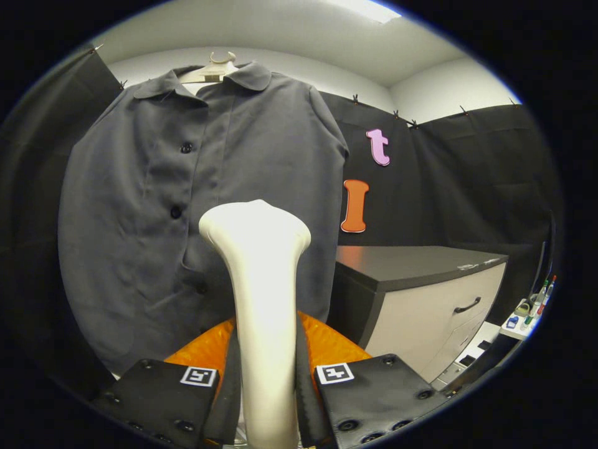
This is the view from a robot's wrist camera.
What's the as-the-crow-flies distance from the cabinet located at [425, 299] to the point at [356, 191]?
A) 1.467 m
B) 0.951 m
B
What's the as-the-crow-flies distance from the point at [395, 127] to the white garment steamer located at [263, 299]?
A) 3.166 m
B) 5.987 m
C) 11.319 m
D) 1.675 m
D
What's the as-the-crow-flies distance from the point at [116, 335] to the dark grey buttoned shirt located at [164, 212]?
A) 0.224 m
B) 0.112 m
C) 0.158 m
A
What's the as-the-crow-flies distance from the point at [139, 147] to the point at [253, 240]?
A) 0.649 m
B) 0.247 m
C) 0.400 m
B
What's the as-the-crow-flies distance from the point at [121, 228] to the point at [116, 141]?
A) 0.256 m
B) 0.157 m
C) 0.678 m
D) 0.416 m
B
